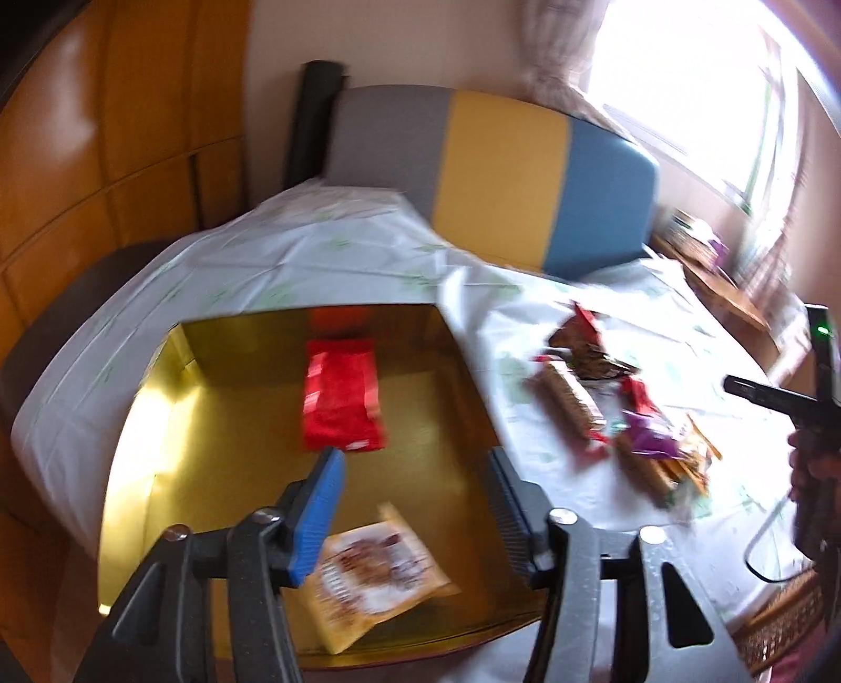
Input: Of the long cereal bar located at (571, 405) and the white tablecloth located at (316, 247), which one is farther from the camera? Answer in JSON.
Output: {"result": "white tablecloth"}
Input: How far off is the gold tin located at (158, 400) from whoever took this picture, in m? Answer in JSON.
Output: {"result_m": 0.219}
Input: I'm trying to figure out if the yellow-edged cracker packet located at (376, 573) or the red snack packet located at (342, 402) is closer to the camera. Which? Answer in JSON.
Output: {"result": "yellow-edged cracker packet"}
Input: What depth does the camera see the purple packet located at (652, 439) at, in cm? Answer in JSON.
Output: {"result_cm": 22.4}
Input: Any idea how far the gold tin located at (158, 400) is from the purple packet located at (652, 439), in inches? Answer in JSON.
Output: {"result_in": 17.3}
